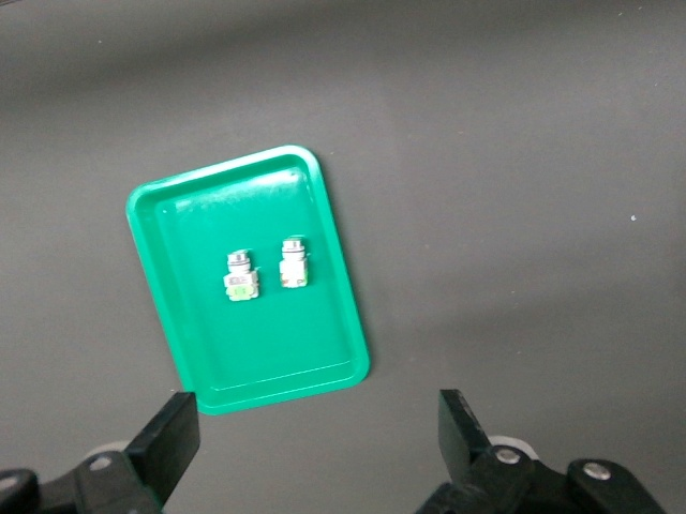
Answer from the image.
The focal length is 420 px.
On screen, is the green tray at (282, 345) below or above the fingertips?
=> The green tray at (282, 345) appears above the fingertips in the camera image.
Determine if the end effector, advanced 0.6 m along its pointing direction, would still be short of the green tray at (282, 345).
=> nope
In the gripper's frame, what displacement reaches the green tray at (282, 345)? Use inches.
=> The gripper should go 3.2 in to the left, 3.7 in down and 16.6 in forward.
